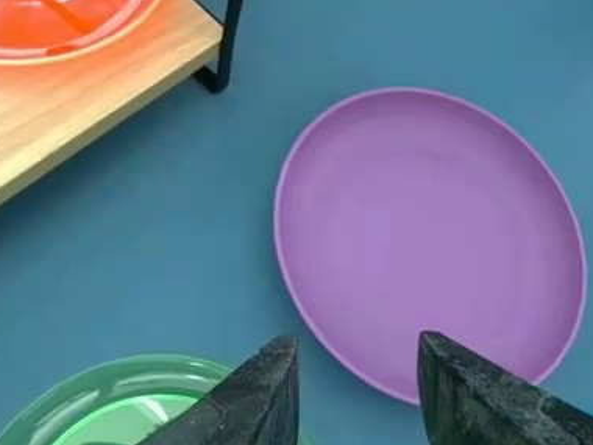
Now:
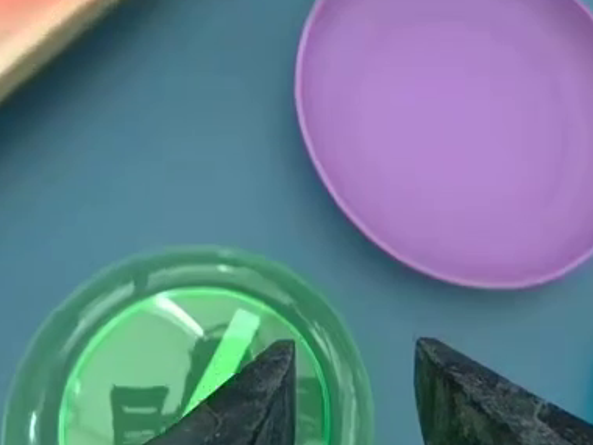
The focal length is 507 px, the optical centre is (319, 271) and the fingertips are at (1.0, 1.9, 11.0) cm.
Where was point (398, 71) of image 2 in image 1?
[370, 200]
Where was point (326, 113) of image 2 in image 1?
[302, 236]
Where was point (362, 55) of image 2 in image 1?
[338, 184]
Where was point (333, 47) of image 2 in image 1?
[312, 177]
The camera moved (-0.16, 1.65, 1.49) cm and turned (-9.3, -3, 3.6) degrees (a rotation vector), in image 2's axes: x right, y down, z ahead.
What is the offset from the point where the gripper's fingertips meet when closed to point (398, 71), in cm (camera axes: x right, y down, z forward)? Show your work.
Match in image 1: (370, 200)
Lens distortion: small
Corrected for the turn = (370, 200) rotated by (9.3, 3, -3.6) degrees = (392, 109)
Disparity in y = 109 - 71 = 38 px
Pixels from centre = 109 - 271 = -162 px
Depth = (focal length · move down - pixels from centre · move ahead) / disparity = (507 · 1.65 - (-162) · 1.49) / 38 = (836.55 - (-241.38)) / 38 = 1077.93 / 38 = 28.4 cm
Right of the camera = (x - centre x) · depth / focal length = (398 - 319) · 28.4 / 507 = 4.4 cm
Down from the camera = (y - centre y) · depth / focal length = (71 - 271) · 28.4 / 507 = -11.2 cm
Offset = (right, down, depth) - fingertips = (4.4, -11.2, 28.4) - (1.0, 1.9, 11.0) = (3.4, -13.1, 17.4) cm
Between the fingers? no
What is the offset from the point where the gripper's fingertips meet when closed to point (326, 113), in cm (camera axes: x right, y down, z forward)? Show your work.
Match in image 1: (302, 236)
Lens distortion: small
Corrected for the turn = (302, 236) rotated by (9.3, 3, -3.6) degrees = (324, 152)
Disparity in y = 152 - 113 = 39 px
Pixels from centre = 152 - 271 = -119 px
Depth = (focal length · move down - pixels from centre · move ahead) / disparity = (507 · 1.65 - (-119) · 1.49) / 39 = (836.55 - (-177.31)) / 39 = 1013.86 / 39 = 26.0 cm
Right of the camera = (x - centre x) · depth / focal length = (326 - 319) · 26.0 / 507 = 0.4 cm
Down from the camera = (y - centre y) · depth / focal length = (113 - 271) · 26.0 / 507 = -8.1 cm
Offset = (right, down, depth) - fingertips = (0.4, -8.1, 26.0) - (1.0, 1.9, 11.0) = (-0.6, -10.0, 15.0) cm
Between the fingers? no
